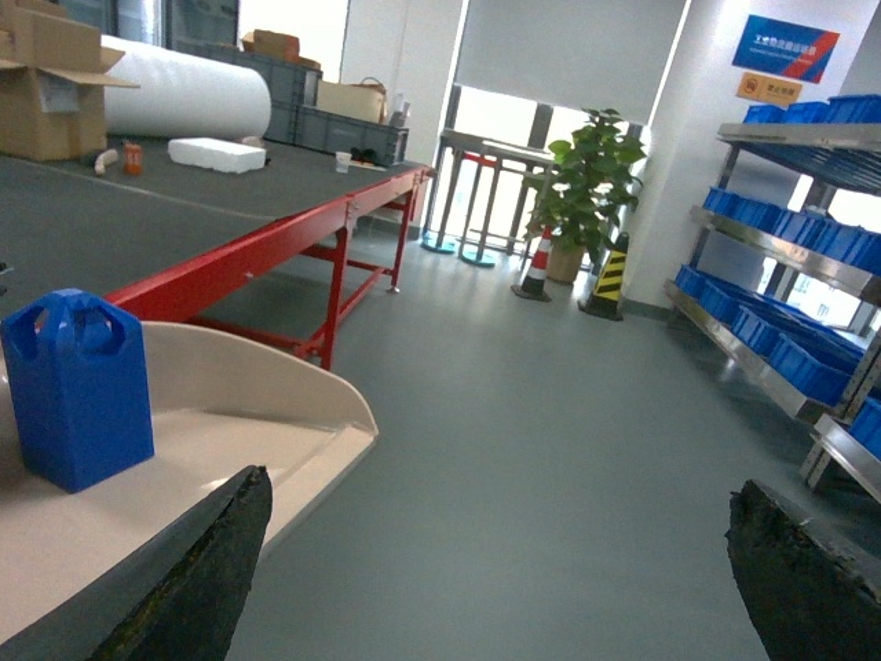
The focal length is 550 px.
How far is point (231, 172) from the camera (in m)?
2.00
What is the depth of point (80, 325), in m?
0.27
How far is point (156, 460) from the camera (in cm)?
30.7
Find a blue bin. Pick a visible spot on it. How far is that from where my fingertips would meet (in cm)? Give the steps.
Where the fingertips would meet: at (498, 467), depth: about 10.1 cm
Blue bin: at (72, 347), depth: about 25.9 cm
Ahead = object depth - fingertip depth = 25.9 - 10.1 = 15.8 cm
Right of the fingertips: about -18.7 cm
Down from the fingertips: about -2.0 cm
Distance = sqrt(ahead^2 + right^2 + down^2) = sqrt(15.8^2 + (-18.7)^2 + (-2.0)^2) = 24.6 cm
